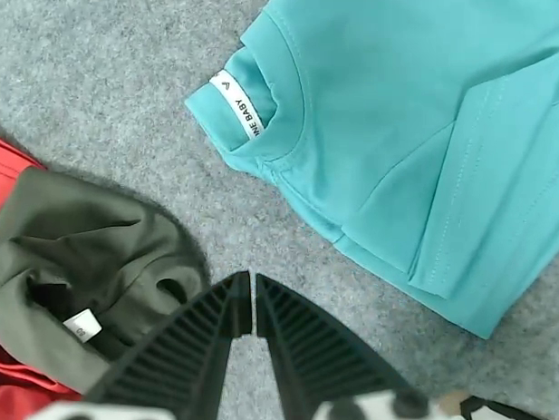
Question: Camera-to-olive shirt seen at (x=78, y=240) range?
A. 8.0 cm
B. 11.6 cm
C. 17.0 cm
D. 24.8 cm
Answer: D

Question: Give an estimate of the distance between the olive shirt seen at (x=78, y=240) and the white neck label seen at (x=236, y=103).
A. 20.0 cm
B. 12.8 cm
Answer: B

Question: Could you figure out which of the white neck label seen at (x=236, y=103) and the spot at (x=33, y=23) is farther away?
A. the spot at (x=33, y=23)
B. the white neck label seen at (x=236, y=103)
Answer: A

Question: The spot at (x=33, y=23) from the spot at (x=249, y=80), distance?
A. 16.7 cm
B. 28.6 cm
Answer: A

Question: The spot at (x=244, y=251) — depth?
A. 25.5 cm
B. 12.0 cm
Answer: A

Question: How far does the camera sit from the spot at (x=422, y=43)?
A. 208.2 cm
B. 22.7 cm
C. 47.6 cm
D. 99.5 cm
Answer: B

